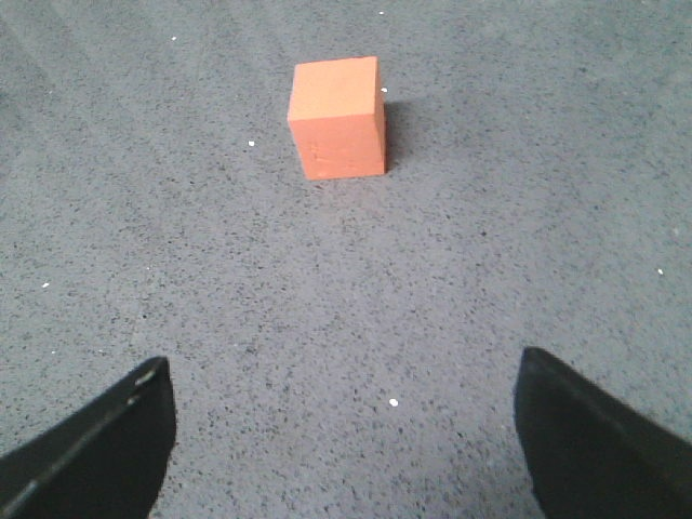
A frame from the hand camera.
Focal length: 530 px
the surface at [66, 308] z distance from camera ... 0.381 m
the surface at [682, 478] z distance from camera ... 0.069 m
the surface at [53, 93] z distance from camera ... 0.532 m
the surface at [338, 80] z distance from camera ... 0.374 m
the surface at [177, 471] z distance from camera ... 0.303 m
the surface at [523, 300] z distance from camera ... 0.325 m
